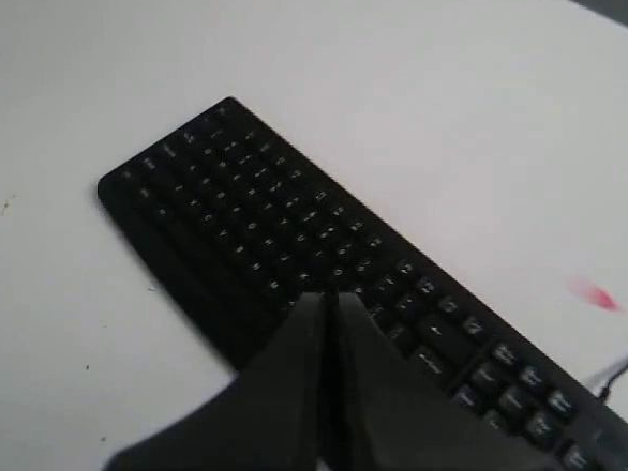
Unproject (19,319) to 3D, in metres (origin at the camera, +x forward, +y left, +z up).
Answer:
(0.377, 0.205, -0.058)

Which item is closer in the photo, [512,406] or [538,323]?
[512,406]

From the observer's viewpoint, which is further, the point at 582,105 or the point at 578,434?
the point at 582,105

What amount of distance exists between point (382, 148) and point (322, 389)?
362mm

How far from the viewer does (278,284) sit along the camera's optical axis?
35.8 centimetres

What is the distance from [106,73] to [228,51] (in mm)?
117

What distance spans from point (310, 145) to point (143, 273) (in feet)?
0.560

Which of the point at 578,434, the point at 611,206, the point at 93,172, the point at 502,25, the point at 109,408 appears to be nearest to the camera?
the point at 578,434

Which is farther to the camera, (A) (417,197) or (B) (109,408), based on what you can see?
(A) (417,197)

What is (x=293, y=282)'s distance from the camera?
1.174 ft

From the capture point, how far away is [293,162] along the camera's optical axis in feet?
1.355

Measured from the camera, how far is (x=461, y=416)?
0.227ft

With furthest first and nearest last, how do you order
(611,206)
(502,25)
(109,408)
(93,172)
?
(502,25), (93,172), (611,206), (109,408)

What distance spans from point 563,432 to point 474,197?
0.593 ft

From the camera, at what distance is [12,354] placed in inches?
14.34

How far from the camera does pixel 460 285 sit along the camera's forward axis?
0.351 meters

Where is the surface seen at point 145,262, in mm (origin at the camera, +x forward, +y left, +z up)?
(385, 122, -20)

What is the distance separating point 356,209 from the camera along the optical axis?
0.386m

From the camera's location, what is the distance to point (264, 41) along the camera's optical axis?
1.701 ft

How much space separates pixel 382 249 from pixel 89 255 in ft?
0.715

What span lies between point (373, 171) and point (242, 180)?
0.352ft

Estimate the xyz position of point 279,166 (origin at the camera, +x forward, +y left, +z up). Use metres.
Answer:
(0.410, 0.027, 0.054)

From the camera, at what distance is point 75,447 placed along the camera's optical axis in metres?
0.332
